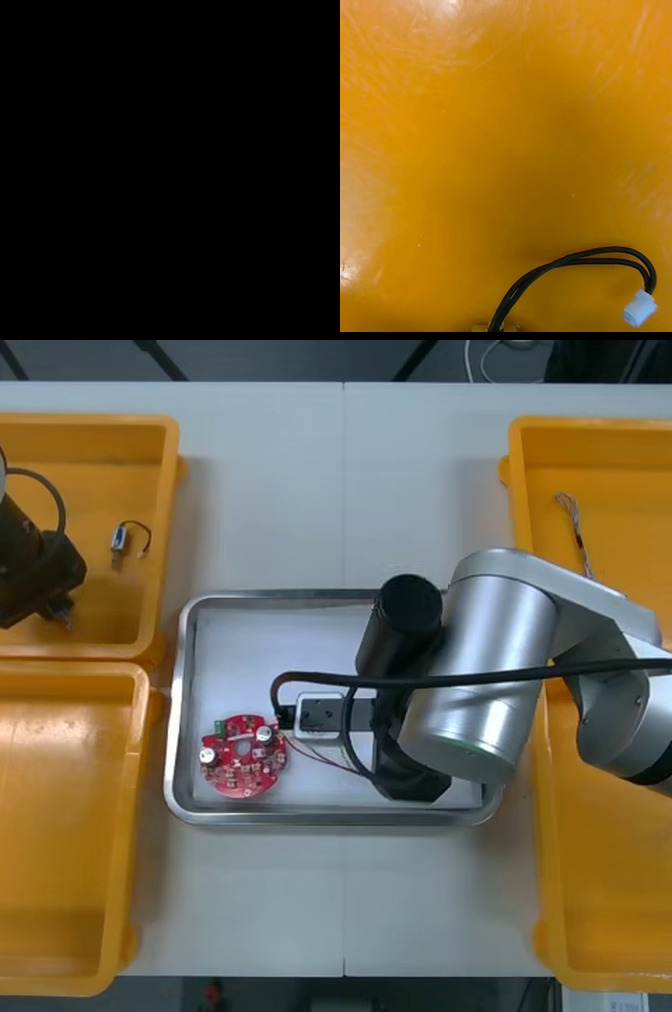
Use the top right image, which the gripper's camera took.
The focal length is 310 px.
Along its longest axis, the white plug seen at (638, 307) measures 1.2 centimeters.
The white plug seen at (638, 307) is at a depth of 9.3 centimeters.
